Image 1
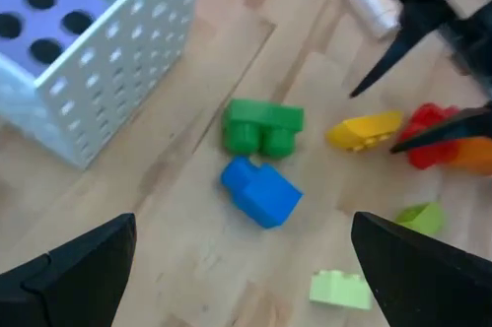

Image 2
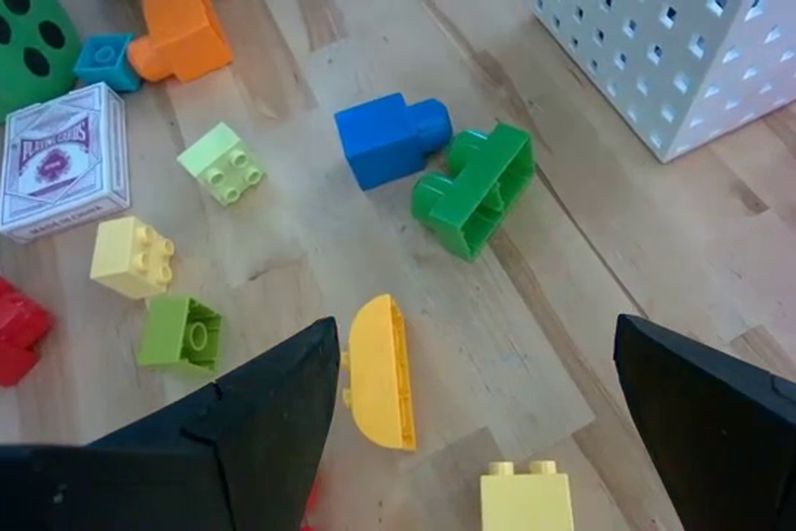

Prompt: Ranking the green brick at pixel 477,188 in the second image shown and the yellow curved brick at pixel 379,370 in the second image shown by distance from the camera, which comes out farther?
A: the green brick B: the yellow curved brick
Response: A

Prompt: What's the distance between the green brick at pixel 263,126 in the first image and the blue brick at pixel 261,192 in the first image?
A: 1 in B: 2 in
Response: B

